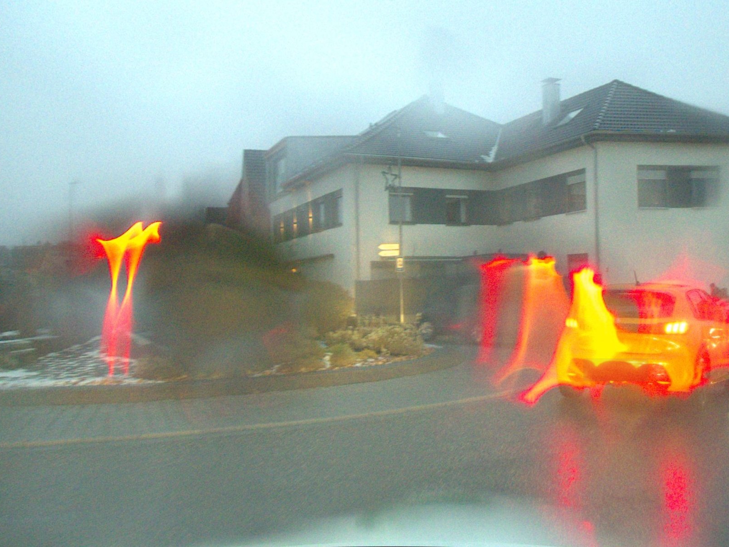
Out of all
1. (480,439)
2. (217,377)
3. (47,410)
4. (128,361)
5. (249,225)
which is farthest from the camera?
(249,225)

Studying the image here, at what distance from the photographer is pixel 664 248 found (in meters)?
30.0

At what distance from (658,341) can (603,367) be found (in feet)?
2.20

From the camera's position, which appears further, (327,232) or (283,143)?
(283,143)

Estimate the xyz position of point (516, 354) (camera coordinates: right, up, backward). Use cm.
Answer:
(314, -160, -1513)

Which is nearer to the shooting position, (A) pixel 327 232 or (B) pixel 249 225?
(A) pixel 327 232

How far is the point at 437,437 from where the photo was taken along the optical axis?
23.0 feet

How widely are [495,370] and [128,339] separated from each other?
19.2 ft

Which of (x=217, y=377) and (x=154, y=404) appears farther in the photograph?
(x=217, y=377)

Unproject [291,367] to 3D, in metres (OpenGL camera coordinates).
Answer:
(-1.04, -1.29, -10.65)

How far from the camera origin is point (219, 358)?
9.96 m

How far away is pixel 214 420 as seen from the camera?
7.61 m

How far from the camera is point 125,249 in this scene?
15.0 meters

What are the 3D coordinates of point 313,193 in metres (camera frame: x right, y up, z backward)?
(-2.70, 4.05, -39.38)

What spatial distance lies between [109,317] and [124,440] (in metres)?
7.10

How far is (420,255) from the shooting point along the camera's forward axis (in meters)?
35.4

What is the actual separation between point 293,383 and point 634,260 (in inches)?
915

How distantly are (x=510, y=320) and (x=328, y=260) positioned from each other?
61.1ft

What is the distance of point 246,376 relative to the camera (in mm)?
9955

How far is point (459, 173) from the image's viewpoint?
3649 centimetres

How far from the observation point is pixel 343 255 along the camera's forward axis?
3547cm

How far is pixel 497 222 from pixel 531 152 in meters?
4.65

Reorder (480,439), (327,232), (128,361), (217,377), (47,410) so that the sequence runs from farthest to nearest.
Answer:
(327,232)
(128,361)
(217,377)
(47,410)
(480,439)
